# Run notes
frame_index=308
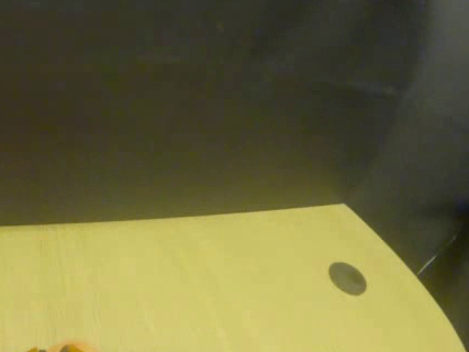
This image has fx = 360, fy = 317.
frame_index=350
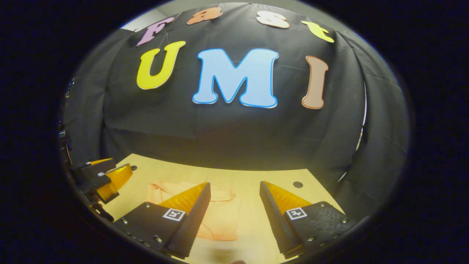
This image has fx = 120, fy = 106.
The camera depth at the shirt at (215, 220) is 265 mm.
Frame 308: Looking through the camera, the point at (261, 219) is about 416 mm away.
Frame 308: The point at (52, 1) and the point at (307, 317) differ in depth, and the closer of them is the point at (52, 1).
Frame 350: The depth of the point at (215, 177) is 485 mm.
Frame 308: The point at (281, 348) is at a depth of 259 mm.
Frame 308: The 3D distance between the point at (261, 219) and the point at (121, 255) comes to 185 mm.
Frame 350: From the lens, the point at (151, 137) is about 496 mm away.
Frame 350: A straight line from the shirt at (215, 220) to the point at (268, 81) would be 586 mm long.
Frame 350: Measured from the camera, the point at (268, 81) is 413 mm away.
